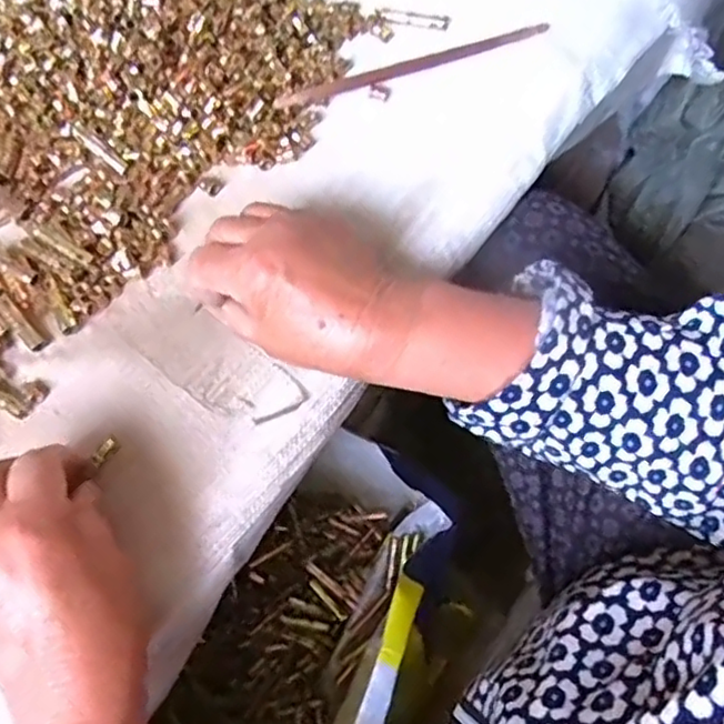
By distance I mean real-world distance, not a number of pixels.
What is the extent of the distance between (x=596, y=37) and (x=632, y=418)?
0.270m

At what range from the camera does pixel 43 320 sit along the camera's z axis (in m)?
0.397

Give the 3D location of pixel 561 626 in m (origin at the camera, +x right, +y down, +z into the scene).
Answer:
(0.100, 0.133, 0.353)

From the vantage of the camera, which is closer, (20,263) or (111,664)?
(111,664)

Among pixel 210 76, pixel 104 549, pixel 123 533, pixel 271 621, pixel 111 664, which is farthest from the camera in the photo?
pixel 271 621

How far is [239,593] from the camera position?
2.021 ft

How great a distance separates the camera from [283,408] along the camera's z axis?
0.369 metres

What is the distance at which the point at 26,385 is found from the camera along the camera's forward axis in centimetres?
38.7

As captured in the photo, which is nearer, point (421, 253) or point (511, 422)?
point (511, 422)

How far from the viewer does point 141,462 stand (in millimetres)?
369

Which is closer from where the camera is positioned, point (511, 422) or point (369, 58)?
point (511, 422)

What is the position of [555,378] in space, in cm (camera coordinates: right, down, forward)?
(8.8, 0.7, 31.9)

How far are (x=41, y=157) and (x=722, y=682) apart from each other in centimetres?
44.4

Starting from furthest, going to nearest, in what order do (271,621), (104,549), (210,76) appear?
(271,621), (210,76), (104,549)

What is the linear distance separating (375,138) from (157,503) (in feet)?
0.826

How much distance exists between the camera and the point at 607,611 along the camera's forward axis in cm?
35.2

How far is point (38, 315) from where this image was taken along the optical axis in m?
0.397

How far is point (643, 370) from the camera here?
1.059ft

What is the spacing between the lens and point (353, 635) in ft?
1.859

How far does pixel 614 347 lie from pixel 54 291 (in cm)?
30.5

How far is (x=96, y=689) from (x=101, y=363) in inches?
7.03

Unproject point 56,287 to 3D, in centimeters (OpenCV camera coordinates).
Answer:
(-17.6, -4.3, 40.3)

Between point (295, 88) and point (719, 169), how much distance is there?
1.574 ft
